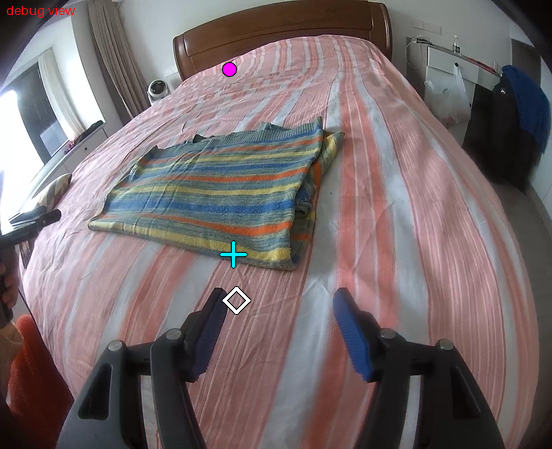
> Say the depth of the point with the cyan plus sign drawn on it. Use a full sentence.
In camera coordinates, the point with the cyan plus sign drawn on it has a depth of 0.207 meters.
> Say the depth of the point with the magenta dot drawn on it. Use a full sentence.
The distance from the camera to the point with the magenta dot drawn on it is 1.153 meters.
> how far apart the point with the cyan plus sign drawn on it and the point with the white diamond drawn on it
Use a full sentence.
From the point with the cyan plus sign drawn on it to the point with the white diamond drawn on it it is 0.050 meters.
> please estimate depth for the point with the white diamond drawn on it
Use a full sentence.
The distance between the lens and the point with the white diamond drawn on it is 0.174 meters.
